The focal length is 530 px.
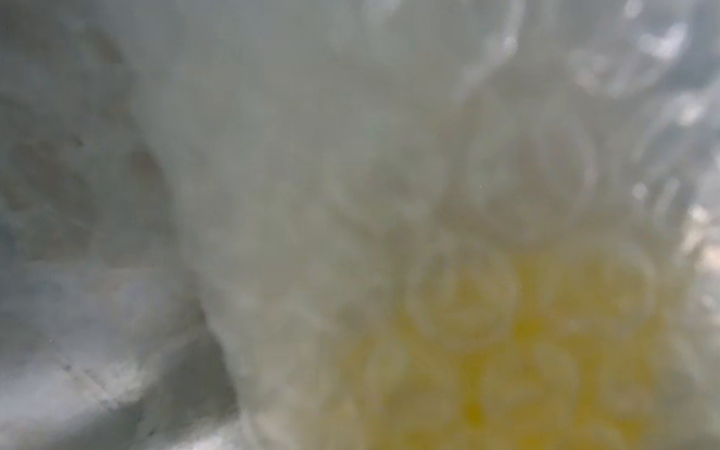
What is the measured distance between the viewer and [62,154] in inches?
3.66

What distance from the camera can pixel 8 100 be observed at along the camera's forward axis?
0.290 feet

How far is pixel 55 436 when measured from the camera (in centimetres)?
10.4

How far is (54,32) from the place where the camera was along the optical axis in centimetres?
8.8

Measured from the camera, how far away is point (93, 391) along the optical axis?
10.4 cm

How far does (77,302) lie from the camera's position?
0.10m

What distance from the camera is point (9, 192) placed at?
0.301 feet

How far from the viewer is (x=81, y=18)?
3.50 inches
